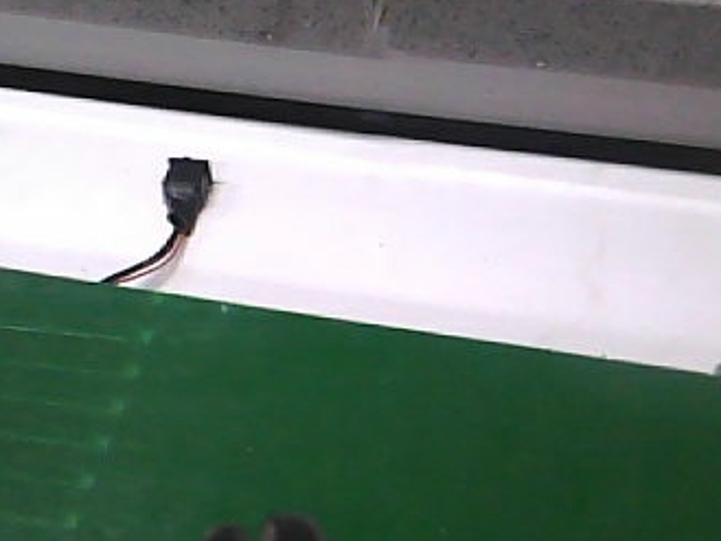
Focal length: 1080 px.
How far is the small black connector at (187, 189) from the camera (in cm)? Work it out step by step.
Actual size ≈ 3.7 cm
Edge pixels: (187, 158), (187, 235)
Size in the image = 235 - 158 = 77 px
Depth = focal length · actual size / size in the image = 1080 · 3.7 / 77 = 51.9 cm
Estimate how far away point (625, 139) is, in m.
0.512
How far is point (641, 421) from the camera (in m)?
0.337
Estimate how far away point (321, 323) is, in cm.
37.1
